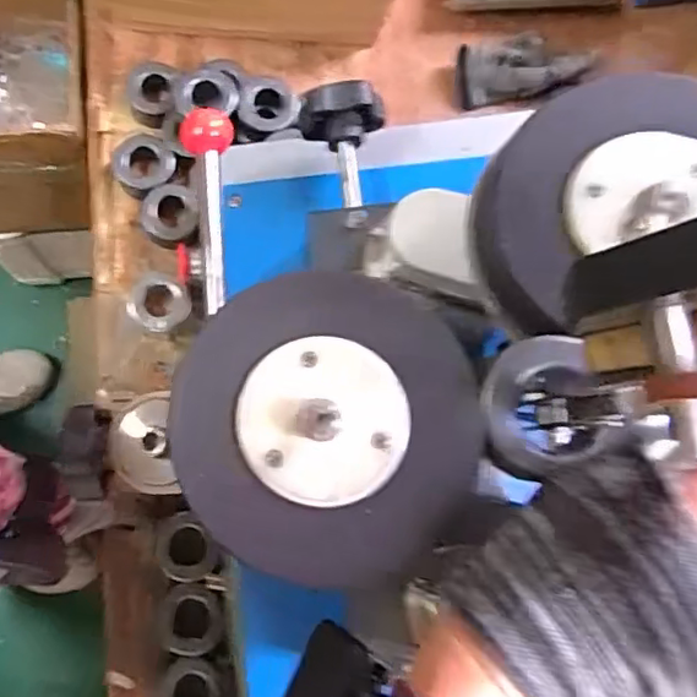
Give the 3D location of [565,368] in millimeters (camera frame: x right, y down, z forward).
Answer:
(88, 7, 317)

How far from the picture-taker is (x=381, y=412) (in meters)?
0.304

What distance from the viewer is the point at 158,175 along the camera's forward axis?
71.8cm

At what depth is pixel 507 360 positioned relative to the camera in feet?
1.042

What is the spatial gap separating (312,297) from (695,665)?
0.185 m

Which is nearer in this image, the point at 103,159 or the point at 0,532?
the point at 0,532

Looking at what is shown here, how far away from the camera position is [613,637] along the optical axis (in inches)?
10.08

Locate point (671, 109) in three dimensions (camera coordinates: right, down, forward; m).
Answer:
(0.139, -0.107, 0.330)

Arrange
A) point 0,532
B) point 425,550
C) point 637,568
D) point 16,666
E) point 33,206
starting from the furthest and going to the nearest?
point 16,666 > point 33,206 > point 0,532 > point 425,550 > point 637,568

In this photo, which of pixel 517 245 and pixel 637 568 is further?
pixel 517 245

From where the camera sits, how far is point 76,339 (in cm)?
124.2

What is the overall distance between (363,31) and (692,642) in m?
0.679

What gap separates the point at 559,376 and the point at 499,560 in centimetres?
8.4

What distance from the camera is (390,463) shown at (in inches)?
11.94

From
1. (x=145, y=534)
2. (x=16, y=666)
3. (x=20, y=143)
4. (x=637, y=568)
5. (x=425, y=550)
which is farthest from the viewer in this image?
(x=16, y=666)

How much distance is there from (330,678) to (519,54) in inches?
27.94

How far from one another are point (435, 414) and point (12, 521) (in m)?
0.363

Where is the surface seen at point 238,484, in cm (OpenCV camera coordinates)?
(-4.9, 5.7, 30.0)

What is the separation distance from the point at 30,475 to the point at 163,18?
507 mm

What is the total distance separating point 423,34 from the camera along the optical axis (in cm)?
83.2

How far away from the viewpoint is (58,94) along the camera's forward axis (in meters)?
0.964

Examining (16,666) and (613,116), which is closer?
(613,116)

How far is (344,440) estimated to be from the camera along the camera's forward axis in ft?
0.989
